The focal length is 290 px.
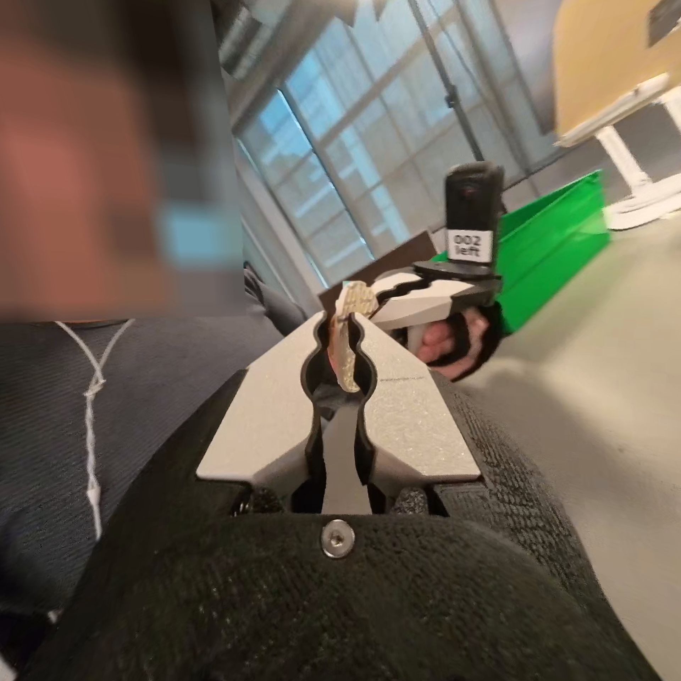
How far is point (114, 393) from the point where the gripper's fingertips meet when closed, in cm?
20.5

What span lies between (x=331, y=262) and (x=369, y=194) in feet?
2.89

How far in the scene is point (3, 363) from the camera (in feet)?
0.66

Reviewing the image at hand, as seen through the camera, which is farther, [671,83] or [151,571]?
[671,83]

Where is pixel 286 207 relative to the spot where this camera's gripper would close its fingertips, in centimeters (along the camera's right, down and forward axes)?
(-65.0, -159.5, 330.6)

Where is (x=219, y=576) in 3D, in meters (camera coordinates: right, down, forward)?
(-0.019, 0.038, 0.046)

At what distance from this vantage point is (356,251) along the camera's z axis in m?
3.33

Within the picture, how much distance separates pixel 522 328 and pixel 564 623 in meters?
0.35

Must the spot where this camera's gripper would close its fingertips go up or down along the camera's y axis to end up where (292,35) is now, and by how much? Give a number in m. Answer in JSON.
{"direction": "up", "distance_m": 2.710}

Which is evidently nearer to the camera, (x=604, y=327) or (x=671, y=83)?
(x=604, y=327)

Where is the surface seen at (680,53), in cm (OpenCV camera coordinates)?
(39.8, -33.5, 33.4)

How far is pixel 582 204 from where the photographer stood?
39.1 centimetres

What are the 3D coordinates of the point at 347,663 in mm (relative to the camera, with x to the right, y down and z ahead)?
(1, 43, 38)

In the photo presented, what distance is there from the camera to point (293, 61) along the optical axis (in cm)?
274.3

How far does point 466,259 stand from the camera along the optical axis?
0.892 feet

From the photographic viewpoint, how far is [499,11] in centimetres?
109.0

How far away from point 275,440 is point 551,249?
0.43 meters

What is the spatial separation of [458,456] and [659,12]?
2.053 ft

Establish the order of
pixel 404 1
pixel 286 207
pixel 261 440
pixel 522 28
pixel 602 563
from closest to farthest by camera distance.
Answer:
1. pixel 261 440
2. pixel 602 563
3. pixel 522 28
4. pixel 404 1
5. pixel 286 207

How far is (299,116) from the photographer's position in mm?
2961

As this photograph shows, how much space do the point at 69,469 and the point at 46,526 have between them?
0.111ft

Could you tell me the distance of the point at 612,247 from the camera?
40.2 cm

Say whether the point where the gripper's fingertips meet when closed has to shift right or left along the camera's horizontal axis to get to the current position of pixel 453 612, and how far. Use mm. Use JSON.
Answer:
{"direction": "right", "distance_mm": 17}

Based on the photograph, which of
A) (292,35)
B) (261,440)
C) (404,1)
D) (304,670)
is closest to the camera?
(304,670)

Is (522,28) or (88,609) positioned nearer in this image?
(88,609)

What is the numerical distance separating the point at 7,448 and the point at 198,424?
0.21 metres

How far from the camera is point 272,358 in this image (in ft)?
0.33
